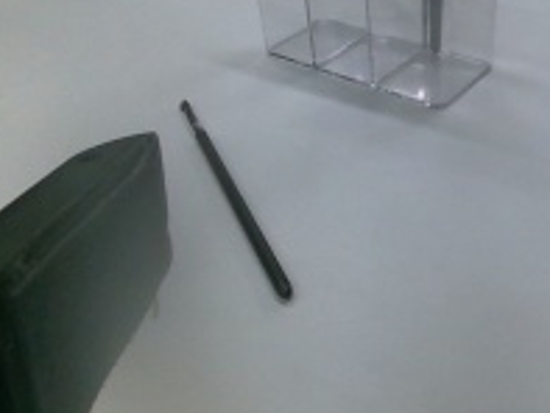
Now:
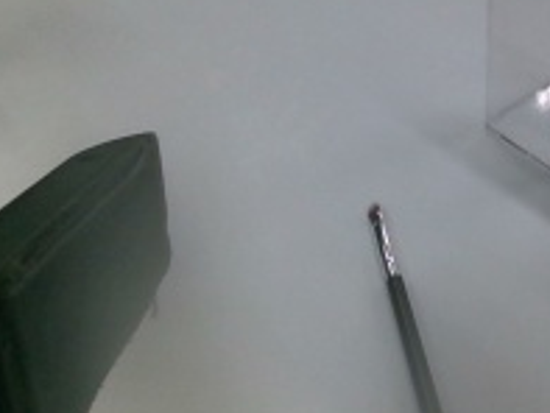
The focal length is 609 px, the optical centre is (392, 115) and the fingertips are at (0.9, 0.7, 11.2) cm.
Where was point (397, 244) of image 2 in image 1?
[203, 118]
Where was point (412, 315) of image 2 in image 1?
[217, 150]
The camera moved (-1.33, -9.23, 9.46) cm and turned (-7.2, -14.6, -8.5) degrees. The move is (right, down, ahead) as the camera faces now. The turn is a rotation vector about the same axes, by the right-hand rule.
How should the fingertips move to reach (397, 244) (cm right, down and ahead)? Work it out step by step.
Same point in image 1: (203, 118)
Lens distortion: small
Corrected for the turn = (203, 118) rotated by (7.2, 14.6, 8.5) degrees = (370, 27)
Shift in y = 27 - 244 = -217 px
Pixels from centre = 27 - 115 = -88 px
Depth = (focal length * move down - pixels from centre * move ahead) / shift = (609 * (-9.23) - (-88) * 9.46) / (-217) = (-5621.07 - (-832.48)) / (-217) = -4788.59 / (-217) = 22.1 cm
Right of the camera = (x - centre x) * depth / focal length = (397 - 392) * 22.1 / 609 = 0.2 cm
Down from the camera = (y - centre y) * depth / focal length = (244 - 115) * 22.1 / 609 = 4.7 cm
Offset = (right, down, depth) - fingertips = (0.2, 4.7, 22.1) - (0.9, 0.7, 11.2) = (-0.7, 4.0, 10.9) cm
Between the fingers? no
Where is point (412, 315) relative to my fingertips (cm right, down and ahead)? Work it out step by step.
Same point in image 1: (217, 150)
Lens distortion: small
Corrected for the turn = (217, 150) rotated by (7.2, 14.6, 8.5) degrees = (379, 59)
Shift in y = 59 - 315 = -256 px
Pixels from centre = 59 - 115 = -56 px
Depth = (focal length * move down - pixels from centre * move ahead) / shift = (609 * (-9.23) - (-56) * 9.46) / (-256) = (-5621.07 - (-529.76)) / (-256) = -5091.31 / (-256) = 19.9 cm
Right of the camera = (x - centre x) * depth / focal length = (412 - 392) * 19.9 / 609 = 0.7 cm
Down from the camera = (y - centre y) * depth / focal length = (315 - 115) * 19.9 / 609 = 6.5 cm
Offset = (right, down, depth) - fingertips = (0.7, 6.5, 19.9) - (0.9, 0.7, 11.2) = (-0.2, 5.8, 8.7) cm
Between the fingers? no
